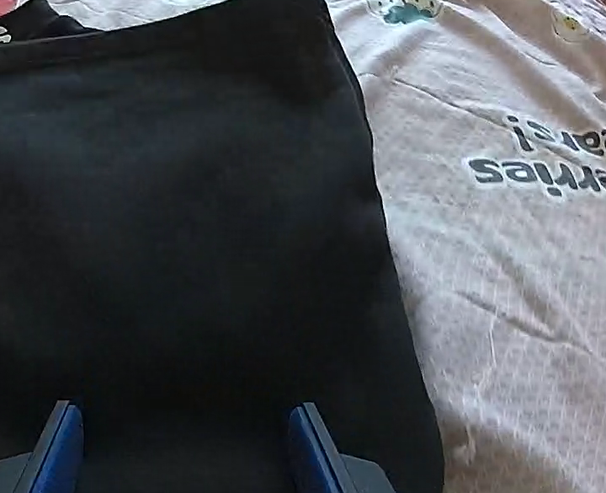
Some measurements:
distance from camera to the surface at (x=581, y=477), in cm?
11.1 cm
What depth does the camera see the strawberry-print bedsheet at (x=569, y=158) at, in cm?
23.5 cm
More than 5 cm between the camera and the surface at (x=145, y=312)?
yes
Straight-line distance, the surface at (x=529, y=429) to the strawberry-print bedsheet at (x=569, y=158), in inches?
6.3 in
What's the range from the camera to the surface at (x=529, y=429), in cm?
12.8 cm
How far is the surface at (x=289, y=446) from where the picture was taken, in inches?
4.4 in
